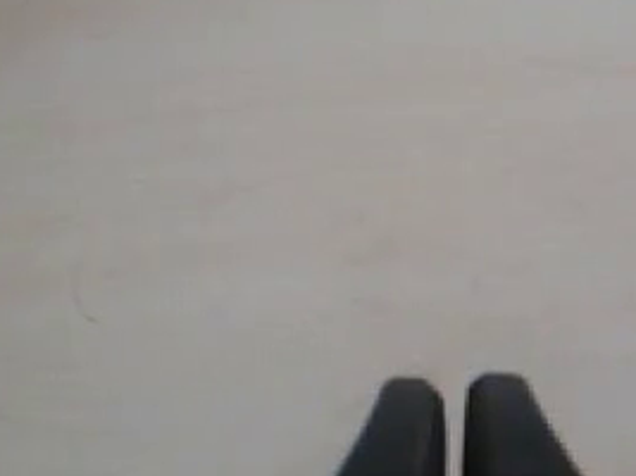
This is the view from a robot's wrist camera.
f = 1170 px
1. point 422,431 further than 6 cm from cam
Yep
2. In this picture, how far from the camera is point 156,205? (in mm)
About 420 mm
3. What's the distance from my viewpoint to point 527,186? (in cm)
About 39.3 cm
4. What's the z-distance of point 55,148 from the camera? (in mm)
About 457 mm
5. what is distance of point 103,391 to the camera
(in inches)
About 13.9 in
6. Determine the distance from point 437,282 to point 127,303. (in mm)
About 98 mm
